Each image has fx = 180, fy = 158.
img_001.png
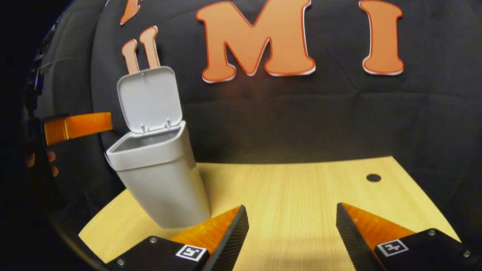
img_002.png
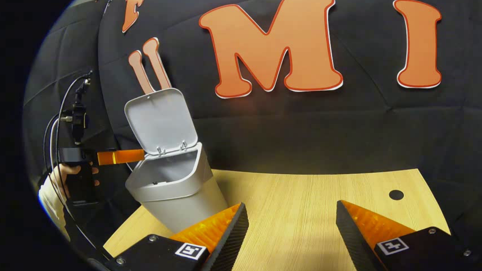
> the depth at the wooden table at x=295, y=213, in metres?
About 0.491 metres from the camera.
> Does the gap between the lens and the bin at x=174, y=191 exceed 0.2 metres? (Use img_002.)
yep
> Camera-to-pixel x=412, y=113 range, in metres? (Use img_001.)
0.461 metres.
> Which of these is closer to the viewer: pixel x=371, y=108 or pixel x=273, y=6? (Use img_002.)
That would be pixel x=273, y=6.
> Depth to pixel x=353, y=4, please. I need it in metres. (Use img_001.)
0.345 metres, roughly.
